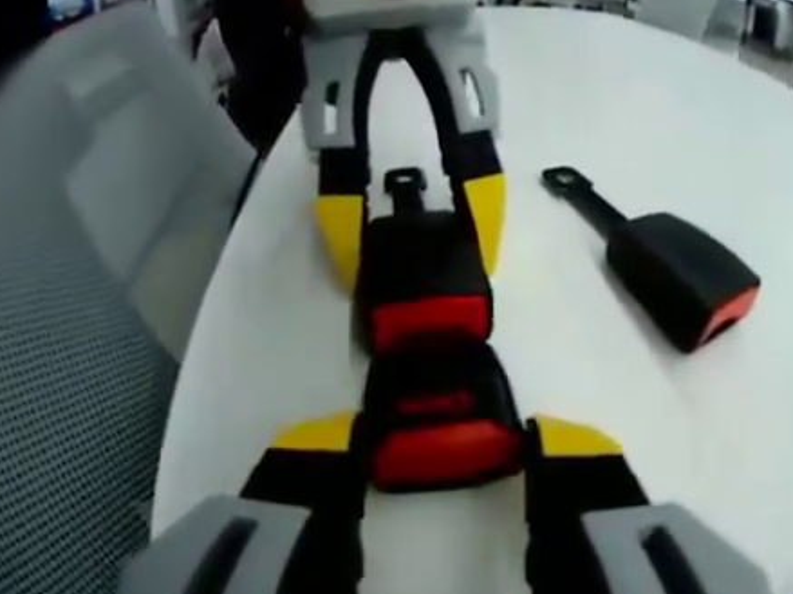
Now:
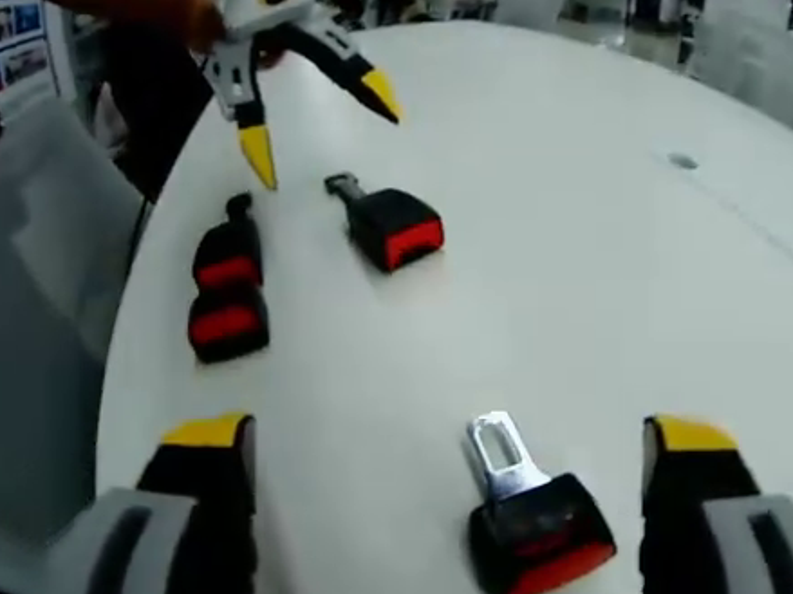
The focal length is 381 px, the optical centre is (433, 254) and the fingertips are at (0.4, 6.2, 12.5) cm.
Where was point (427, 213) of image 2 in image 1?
[747, 275]
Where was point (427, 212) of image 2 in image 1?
[746, 271]
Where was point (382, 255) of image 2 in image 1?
[694, 325]
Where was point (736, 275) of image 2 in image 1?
out of view
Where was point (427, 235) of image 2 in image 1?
[743, 305]
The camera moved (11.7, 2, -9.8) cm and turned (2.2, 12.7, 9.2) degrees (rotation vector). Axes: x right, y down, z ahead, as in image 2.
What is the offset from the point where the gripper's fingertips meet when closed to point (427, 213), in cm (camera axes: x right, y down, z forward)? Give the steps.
In image 1: (747, 275)
Lens distortion: too large to triangulate
Depth ≈ 25.8 cm
Right of the camera = (x - centre x) × depth / focal length = (427 - 433) × 25.8 / 381 = -0.4 cm
Down from the camera = (y - centre y) × depth / focal length = (213 - 254) × 25.8 / 381 = -2.8 cm
From the fingertips = (right, down, depth) - fingertips = (-0.4, -2.8, 25.8) - (0.4, 6.2, 12.5) = (-0.8, -9.0, 13.3) cm
Between the fingers? no
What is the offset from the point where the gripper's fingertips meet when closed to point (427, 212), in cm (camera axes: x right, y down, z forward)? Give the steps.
In image 1: (746, 271)
Lens distortion: too large to triangulate
Depth ≈ 26.0 cm
Right of the camera = (x - centre x) × depth / focal length = (427 - 433) × 26.0 / 381 = -0.4 cm
Down from the camera = (y - centre y) × depth / focal length = (212 - 254) × 26.0 / 381 = -2.9 cm
From the fingertips = (right, down, depth) - fingertips = (-0.4, -2.9, 26.0) - (0.4, 6.2, 12.5) = (-0.8, -9.1, 13.5) cm
Between the fingers? no
